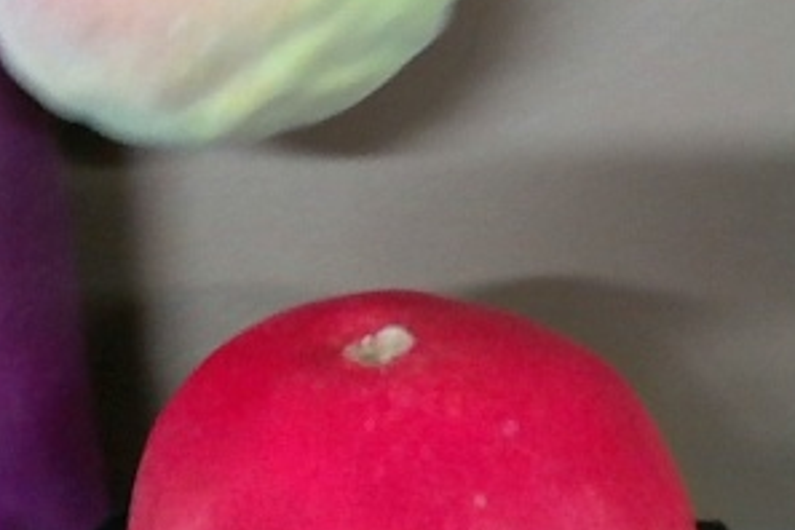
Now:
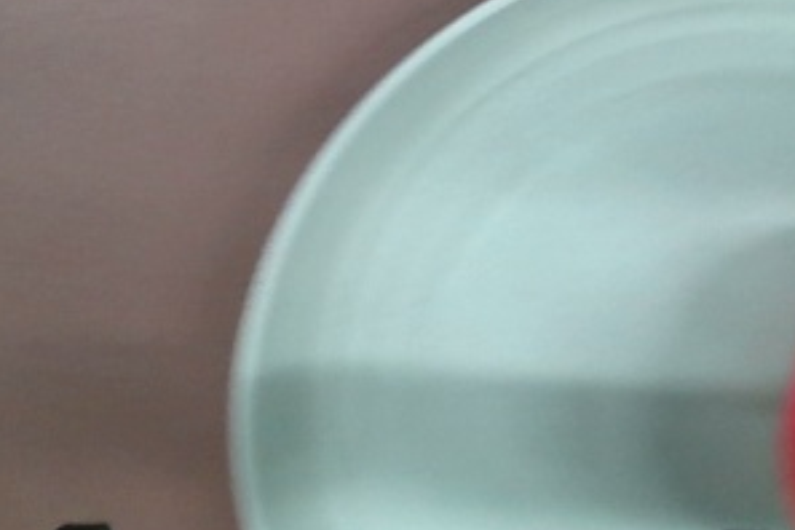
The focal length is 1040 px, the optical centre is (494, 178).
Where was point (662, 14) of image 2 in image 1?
out of view
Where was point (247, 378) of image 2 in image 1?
out of view
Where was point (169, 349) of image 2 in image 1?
out of view
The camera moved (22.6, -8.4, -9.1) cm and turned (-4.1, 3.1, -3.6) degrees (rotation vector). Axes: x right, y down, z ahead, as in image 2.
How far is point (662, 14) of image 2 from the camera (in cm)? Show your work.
Same point in image 1: out of view, so can't triangulate
Estimated depth ≈ 21.5 cm
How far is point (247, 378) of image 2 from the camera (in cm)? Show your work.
Same point in image 1: out of view, so can't triangulate
Estimated depth ≈ 22.7 cm
